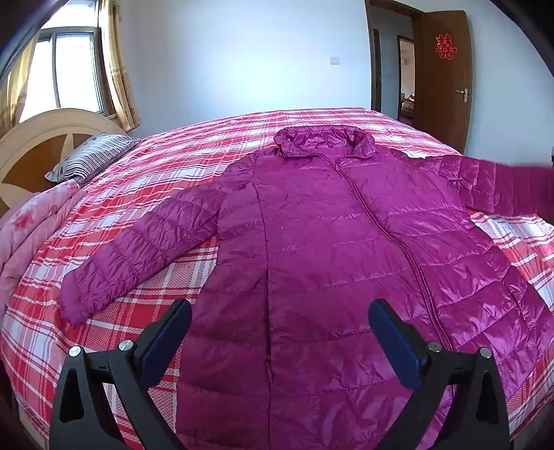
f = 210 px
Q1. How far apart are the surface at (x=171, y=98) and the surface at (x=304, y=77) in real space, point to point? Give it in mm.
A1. 1390

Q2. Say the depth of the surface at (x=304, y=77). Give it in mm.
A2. 1682

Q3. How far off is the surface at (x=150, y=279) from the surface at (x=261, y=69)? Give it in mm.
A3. 2191

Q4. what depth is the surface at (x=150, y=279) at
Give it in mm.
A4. 228

